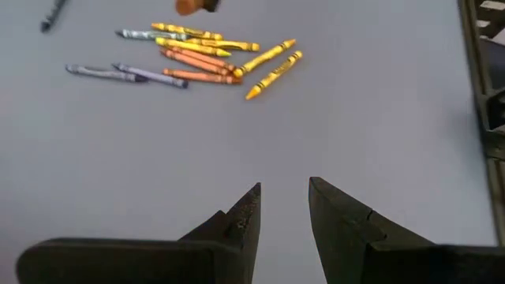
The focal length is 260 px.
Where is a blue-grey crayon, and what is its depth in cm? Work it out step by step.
Position in the image: (76, 69)
Edges: (66, 68), (148, 79)
Size in the image = sqrt((148 - 66)^2 + (79 - 68)^2) = 83 px
Actual size: about 9.6 cm
Distance from the camera = focal length * actual size / size in the image = 260 * 9.6 / 83 = 30.1 cm
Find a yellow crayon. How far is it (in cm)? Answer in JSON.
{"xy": [285, 67], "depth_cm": 29.6}
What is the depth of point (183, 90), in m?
0.281
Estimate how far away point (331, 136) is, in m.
0.262
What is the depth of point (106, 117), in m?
0.264
